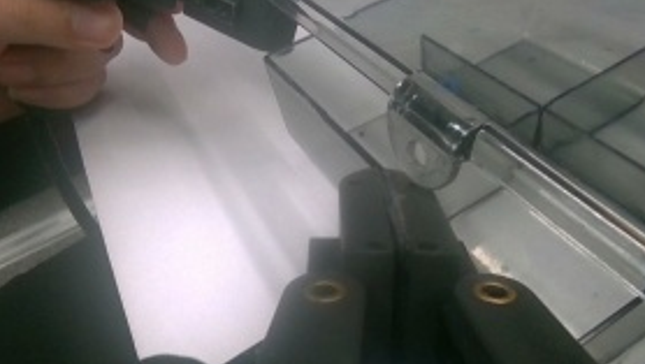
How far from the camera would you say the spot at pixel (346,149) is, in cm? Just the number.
12.5
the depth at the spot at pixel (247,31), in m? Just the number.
0.178
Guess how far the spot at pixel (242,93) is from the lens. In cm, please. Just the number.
23.4
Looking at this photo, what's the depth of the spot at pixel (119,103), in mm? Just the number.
252
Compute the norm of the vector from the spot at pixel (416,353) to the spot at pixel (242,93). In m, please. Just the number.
0.179
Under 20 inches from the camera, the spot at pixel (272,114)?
Yes
